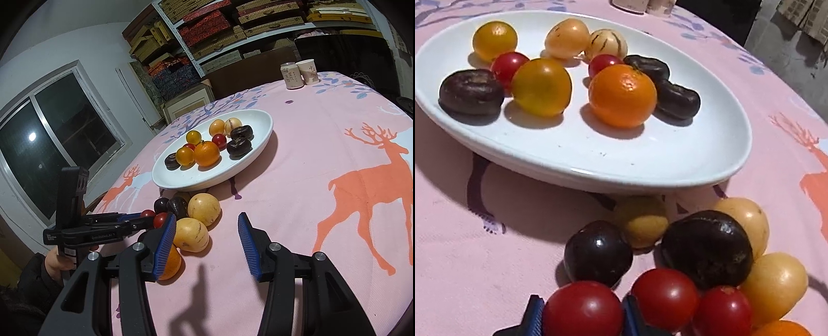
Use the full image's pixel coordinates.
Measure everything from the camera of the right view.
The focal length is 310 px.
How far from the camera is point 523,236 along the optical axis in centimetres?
13.9

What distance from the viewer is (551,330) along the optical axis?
9.7 cm

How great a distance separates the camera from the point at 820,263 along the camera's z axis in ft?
0.663

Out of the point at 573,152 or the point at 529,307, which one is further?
the point at 573,152

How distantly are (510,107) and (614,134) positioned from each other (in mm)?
72

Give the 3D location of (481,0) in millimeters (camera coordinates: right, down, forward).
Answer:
(-203, -276, 395)

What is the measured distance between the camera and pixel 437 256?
0.378 ft

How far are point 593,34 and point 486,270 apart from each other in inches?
8.97

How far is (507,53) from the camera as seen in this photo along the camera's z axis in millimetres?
196

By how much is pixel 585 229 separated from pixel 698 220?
5.2 cm

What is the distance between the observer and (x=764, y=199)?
0.231 m

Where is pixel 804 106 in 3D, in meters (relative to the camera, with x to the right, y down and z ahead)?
(0.320, -0.122, 0.460)

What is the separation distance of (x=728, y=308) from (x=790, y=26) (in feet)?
5.968

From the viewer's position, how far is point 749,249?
13.2 cm

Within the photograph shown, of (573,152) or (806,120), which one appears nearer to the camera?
(573,152)

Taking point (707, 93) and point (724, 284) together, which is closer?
point (724, 284)

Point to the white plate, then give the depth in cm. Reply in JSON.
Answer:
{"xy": [686, 167], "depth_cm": 20.2}

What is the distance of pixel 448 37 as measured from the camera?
0.679 ft
